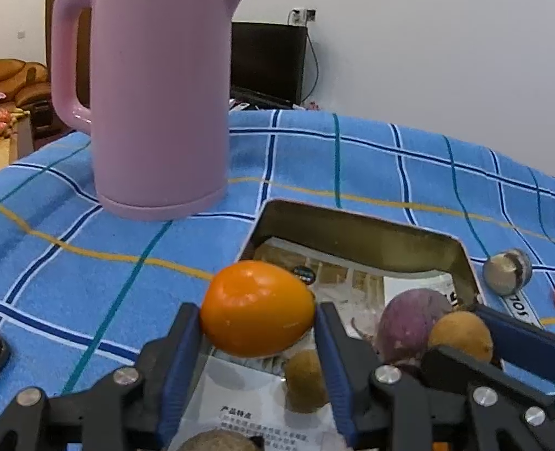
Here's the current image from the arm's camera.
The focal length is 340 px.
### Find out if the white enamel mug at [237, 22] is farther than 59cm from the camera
I don't see any white enamel mug in this image.

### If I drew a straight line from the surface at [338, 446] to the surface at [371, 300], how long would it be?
~11.1cm

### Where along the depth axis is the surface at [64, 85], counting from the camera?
Somewhere near 26.4cm.

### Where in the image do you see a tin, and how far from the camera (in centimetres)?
[355, 231], 24.2cm

